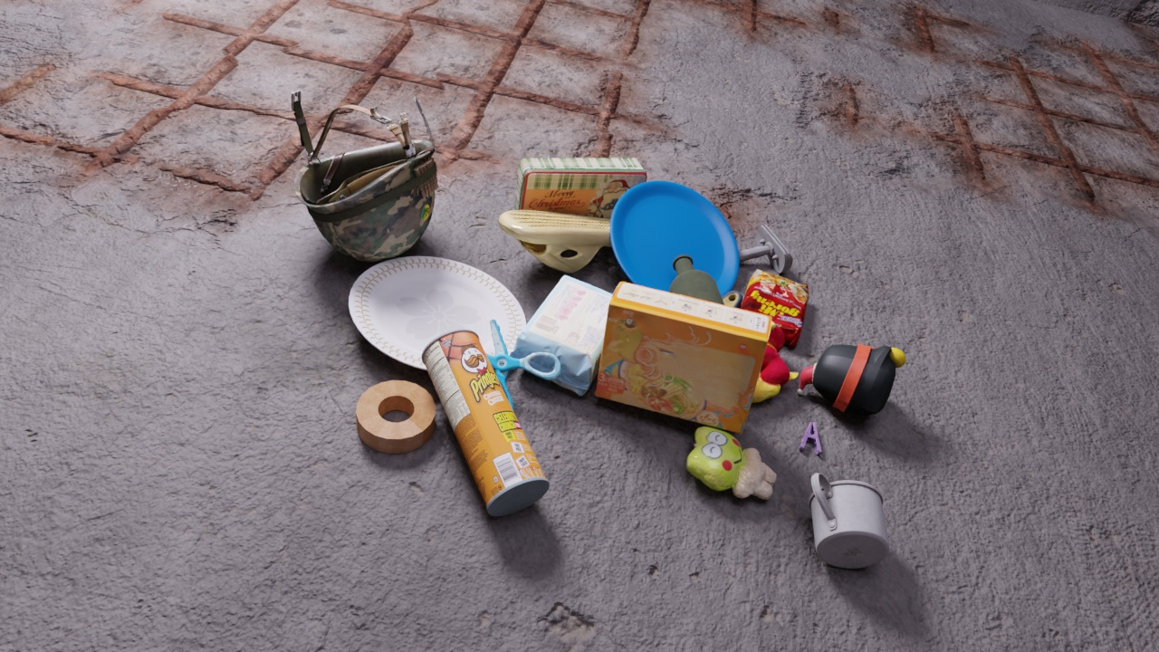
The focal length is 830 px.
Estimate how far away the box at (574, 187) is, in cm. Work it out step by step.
Opposite edges: (518, 179), (647, 179)
True span parallel to the image plane ≈ 20.7 cm
Apparent span = 647 − 518 = 129 px
Depth = focal length × true span / apparent span = 830 × 20.7 / 129 = 133.2 cm
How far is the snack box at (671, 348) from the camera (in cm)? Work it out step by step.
Opposite edges: (603, 337), (759, 376)
True span parallel to the image plane ≈ 20.2 cm
Apparent span = √((759 − 603)² + (376 − 337)²) = 161 px
Depth = focal length × true span / apparent span = 830 × 20.2 / 161 = 104.1 cm
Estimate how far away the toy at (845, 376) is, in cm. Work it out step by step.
Opposite edges: (798, 378), (895, 378)
True span parallel to the image plane ≈ 13.2 cm
Apparent span = 895 − 798 = 97 px
Depth = focal length × true span / apparent span = 830 × 13.2 / 97 = 112.9 cm
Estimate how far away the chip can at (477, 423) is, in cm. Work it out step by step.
Opposite edges: (448, 333), (523, 510)
True span parallel to the image plane ≈ 22.4 cm
Apparent span = √((523 − 448)² + (510 − 333)²) = 192 px
Depth = focal length × true span / apparent span = 830 × 22.4 / 192 = 96.8 cm
